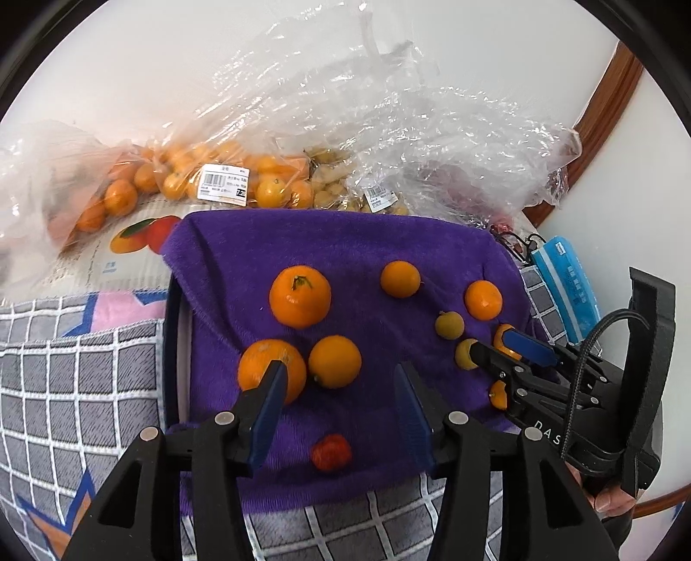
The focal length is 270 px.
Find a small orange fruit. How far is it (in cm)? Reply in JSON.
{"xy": [301, 293], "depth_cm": 16.7}
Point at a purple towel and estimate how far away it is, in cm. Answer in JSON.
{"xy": [226, 258], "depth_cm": 19.4}
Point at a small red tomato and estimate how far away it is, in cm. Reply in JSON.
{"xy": [332, 452], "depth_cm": 13.5}
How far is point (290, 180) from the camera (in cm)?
23.0
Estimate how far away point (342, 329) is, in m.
0.199
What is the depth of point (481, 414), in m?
0.188
